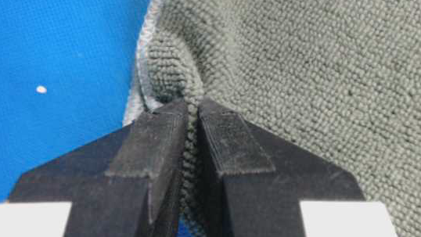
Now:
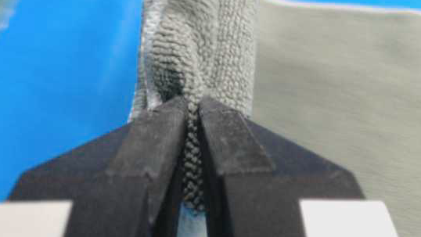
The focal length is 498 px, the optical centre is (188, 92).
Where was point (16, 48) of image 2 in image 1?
out of view
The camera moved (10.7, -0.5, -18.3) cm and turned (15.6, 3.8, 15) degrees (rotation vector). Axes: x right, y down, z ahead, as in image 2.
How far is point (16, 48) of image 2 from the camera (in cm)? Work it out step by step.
Same point in image 1: out of view, so can't triangulate
Depth by eye: about 40.6 cm
